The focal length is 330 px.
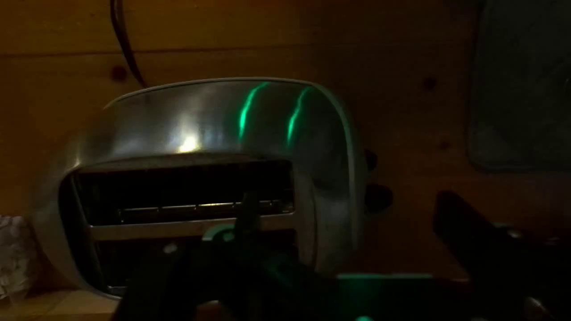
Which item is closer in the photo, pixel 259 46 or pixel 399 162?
pixel 259 46

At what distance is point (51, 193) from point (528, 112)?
45.6 centimetres

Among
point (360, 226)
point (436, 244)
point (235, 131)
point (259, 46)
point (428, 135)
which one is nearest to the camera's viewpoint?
point (235, 131)

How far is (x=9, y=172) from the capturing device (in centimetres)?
39.7

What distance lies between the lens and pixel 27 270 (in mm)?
417

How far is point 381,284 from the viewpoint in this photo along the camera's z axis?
0.309 ft

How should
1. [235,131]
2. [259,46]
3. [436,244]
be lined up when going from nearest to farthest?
[235,131] < [259,46] < [436,244]

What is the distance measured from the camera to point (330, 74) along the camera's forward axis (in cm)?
35.9

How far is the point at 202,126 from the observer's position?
212mm

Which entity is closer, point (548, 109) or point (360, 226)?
point (360, 226)

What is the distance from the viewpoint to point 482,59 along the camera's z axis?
35.1 cm

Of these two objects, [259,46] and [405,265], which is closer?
[259,46]

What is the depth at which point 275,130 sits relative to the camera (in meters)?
0.212

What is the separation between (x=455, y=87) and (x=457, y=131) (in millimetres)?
52

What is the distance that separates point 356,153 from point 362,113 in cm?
15.6

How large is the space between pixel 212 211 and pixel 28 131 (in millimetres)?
302

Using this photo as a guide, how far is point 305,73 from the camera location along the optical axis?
0.359m

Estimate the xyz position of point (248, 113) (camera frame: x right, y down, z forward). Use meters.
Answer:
(-0.027, -0.033, 0.222)

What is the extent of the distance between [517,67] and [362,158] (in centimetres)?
24.5

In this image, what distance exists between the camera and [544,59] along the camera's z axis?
349mm

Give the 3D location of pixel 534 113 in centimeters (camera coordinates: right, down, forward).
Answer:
(27.7, -5.4, 36.8)

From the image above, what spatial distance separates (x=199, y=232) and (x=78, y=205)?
0.081m

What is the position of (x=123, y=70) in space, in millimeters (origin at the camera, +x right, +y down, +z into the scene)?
(-179, -100, 358)
